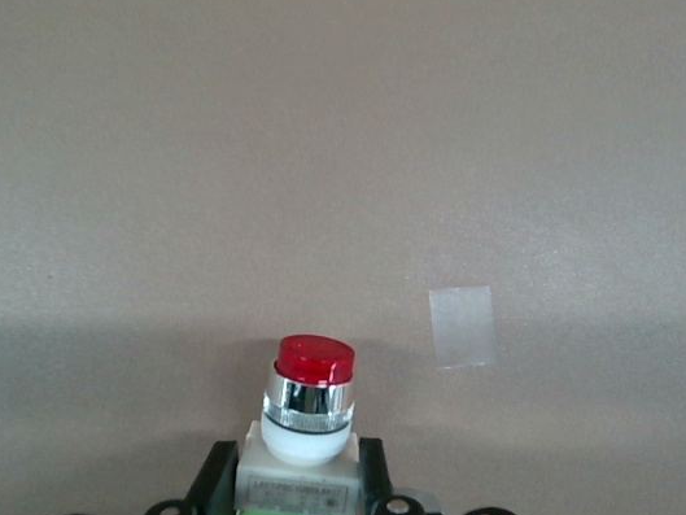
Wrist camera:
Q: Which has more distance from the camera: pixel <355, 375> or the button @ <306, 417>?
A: pixel <355, 375>
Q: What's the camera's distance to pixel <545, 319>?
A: 19.2 centimetres
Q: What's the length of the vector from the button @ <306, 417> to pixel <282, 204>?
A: 8.0 centimetres
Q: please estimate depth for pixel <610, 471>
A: 18.8 centimetres
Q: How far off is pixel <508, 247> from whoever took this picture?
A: 19.4 centimetres
